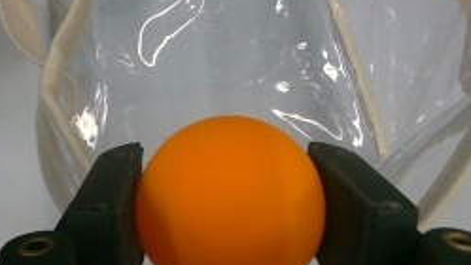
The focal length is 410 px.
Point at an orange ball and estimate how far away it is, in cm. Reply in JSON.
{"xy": [231, 197], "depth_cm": 8.4}
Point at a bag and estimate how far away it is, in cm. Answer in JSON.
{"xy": [379, 53], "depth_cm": 33.6}
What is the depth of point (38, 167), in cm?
34.1
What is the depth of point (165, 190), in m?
0.089
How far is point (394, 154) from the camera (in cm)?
31.8
